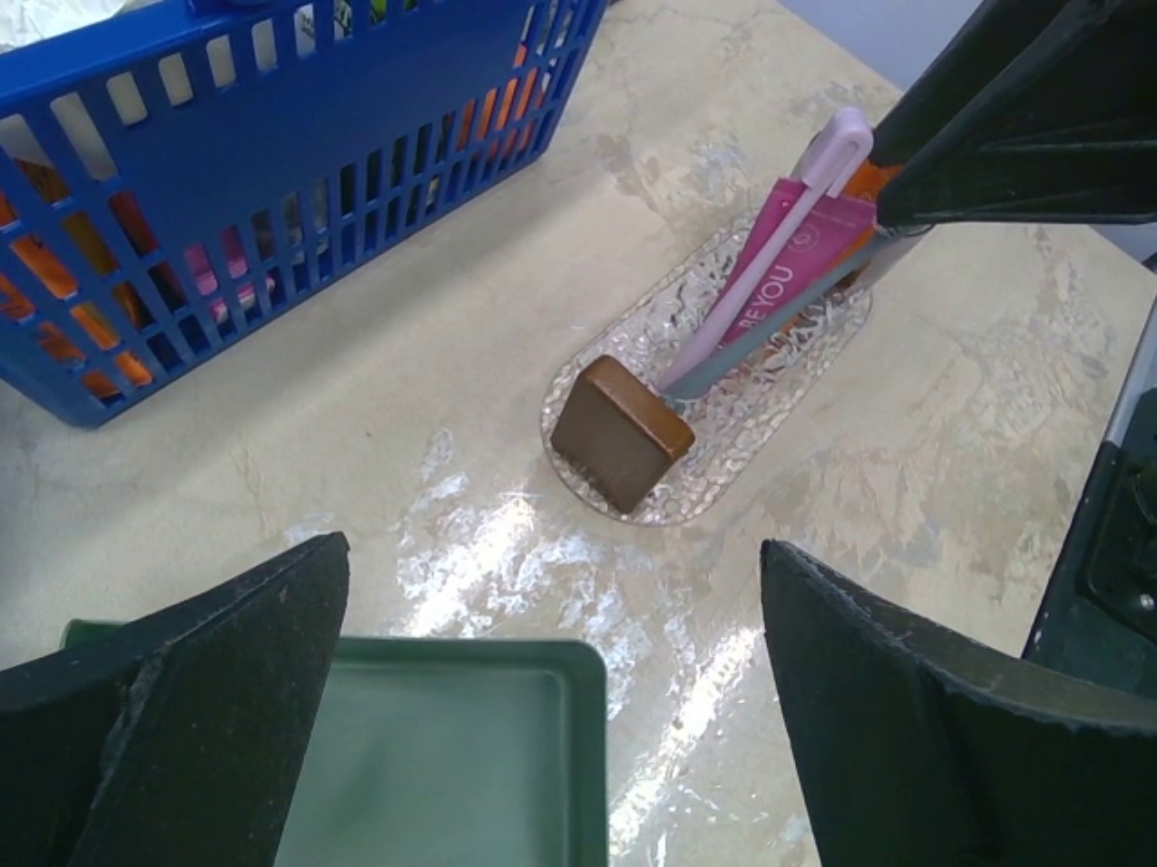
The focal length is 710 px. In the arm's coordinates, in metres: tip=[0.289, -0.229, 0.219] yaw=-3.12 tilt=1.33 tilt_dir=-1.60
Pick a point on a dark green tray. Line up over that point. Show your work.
Dark green tray: at (456, 754)
Where the gripper would land: (480, 693)
Gap right in the picture ≈ -0.010 m
Gap up in the picture ≈ -0.026 m
Picture right, in the arm's axes = (cos(yaw), sin(yaw)) = (cos(-3.12), sin(-3.12)) = (-1.000, -0.022)
Picture up, in the arm's axes = (-sin(yaw), cos(yaw)) = (0.022, -1.000)
Move = gap right * picture right + gap up * picture up = -0.010 * (-1.000, -0.022) + (-0.026) * (0.022, -1.000) = (0.009, 0.026) m
Target = tip + move = (0.289, -0.229) + (0.009, 0.026) = (0.298, -0.203) m
Distance to move = sqrt(0.009^2 + 0.026^2) = 0.028 m
Lined up before the move (within 0.02 m)? 0.028 >= 0.02, so no
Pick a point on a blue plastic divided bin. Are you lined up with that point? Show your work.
Blue plastic divided bin: at (210, 158)
Where the gripper would land: (480, 693)
Gap right in the picture ≈ -0.121 m
Gap up in the picture ≈ 0.163 m
Picture right, in the arm's axes = (cos(yaw), sin(yaw)) = (cos(-3.12), sin(-3.12)) = (-1.000, -0.022)
Picture up, in the arm's axes = (-sin(yaw), cos(yaw)) = (0.022, -1.000)
Move = gap right * picture right + gap up * picture up = -0.121 * (-1.000, -0.022) + 0.163 * (0.022, -1.000) = (0.125, -0.160) m
Target = tip + move = (0.289, -0.229) + (0.125, -0.160) = (0.414, -0.389) m
Distance to move = sqrt(0.125^2 + (-0.160)^2) = 0.203 m
Lined up (within 0.02 m)? 0.203 >= 0.02, so no
